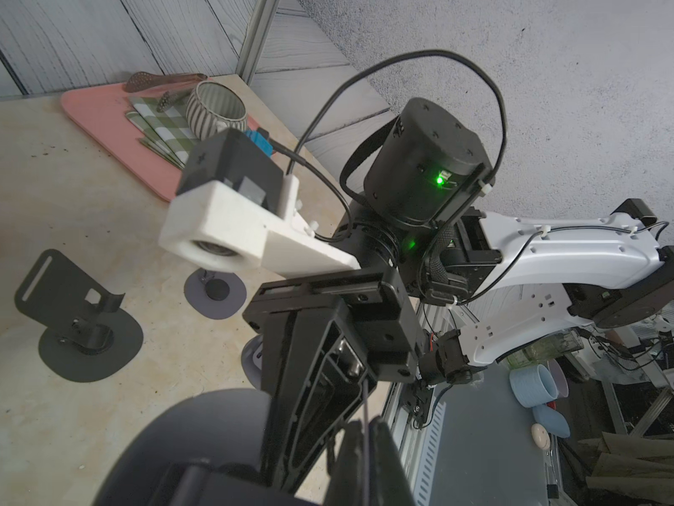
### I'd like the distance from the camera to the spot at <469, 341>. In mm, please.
477 mm

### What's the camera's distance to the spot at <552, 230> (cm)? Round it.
25 cm

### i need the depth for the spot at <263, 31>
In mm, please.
684 mm

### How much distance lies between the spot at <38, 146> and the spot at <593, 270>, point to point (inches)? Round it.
27 in

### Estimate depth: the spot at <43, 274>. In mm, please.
259 mm

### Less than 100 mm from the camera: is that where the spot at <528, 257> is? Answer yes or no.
no

